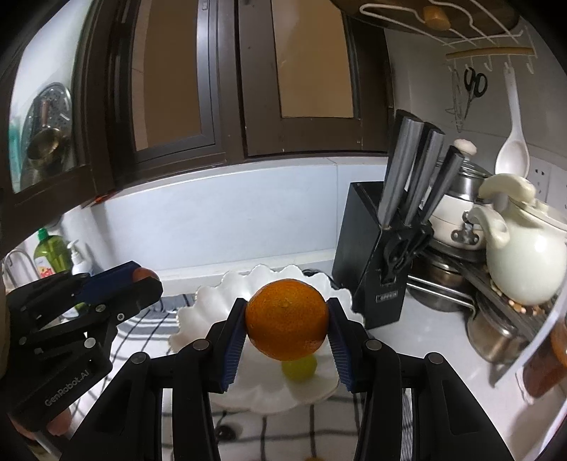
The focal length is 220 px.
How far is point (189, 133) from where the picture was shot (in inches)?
17.71

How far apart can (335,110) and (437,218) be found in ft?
1.037

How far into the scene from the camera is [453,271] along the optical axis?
0.297m

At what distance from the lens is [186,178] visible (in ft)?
1.233

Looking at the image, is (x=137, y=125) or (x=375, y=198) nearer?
(x=375, y=198)

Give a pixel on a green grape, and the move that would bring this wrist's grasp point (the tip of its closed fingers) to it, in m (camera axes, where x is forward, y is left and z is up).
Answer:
[299,369], offset (0.115, -0.015, -0.122)

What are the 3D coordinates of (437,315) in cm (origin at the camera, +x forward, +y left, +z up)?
(33.5, -29.3, -13.9)

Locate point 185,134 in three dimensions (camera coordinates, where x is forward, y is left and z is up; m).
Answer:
(0.448, 0.251, 0.271)

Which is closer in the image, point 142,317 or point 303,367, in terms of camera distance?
point 303,367

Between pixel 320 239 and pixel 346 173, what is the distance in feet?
0.493

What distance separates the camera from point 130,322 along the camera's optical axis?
0.364 m

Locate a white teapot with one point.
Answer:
(525, 262)

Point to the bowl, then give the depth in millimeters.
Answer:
[202, 312], 345 millimeters

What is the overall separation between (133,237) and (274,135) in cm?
37.2

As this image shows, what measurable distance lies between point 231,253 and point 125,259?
26.7cm

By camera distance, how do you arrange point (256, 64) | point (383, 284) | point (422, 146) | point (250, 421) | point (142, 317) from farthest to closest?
point (142, 317)
point (256, 64)
point (383, 284)
point (250, 421)
point (422, 146)

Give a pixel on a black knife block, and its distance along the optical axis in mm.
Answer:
[376,270], 296 mm

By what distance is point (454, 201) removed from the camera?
0.282 meters

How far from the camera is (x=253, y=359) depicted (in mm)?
298

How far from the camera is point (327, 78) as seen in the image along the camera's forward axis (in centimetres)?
38.1

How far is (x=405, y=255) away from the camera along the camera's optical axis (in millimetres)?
258
